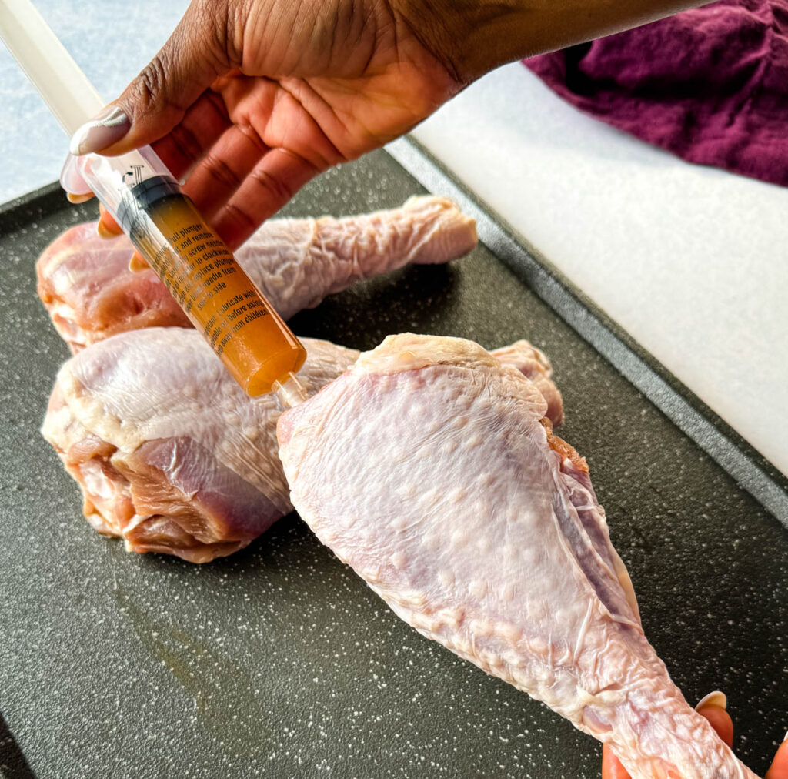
The camera is separated from the raw turkey drumstick at (188, 437) by 0.478 meters.
Along the camera's viewing axis, the syringe barrel at (194, 265) is 0.442 meters out.
The estimated depth of the black rubber plunger seal at (144, 198) from the camera is 0.454 meters.
Comparing the spot at (556, 303) and the spot at (508, 667), the smaller distance from the camera belongs to the spot at (508, 667).
Looking through the camera, the spot at (324, 407) is about 0.429 meters away.
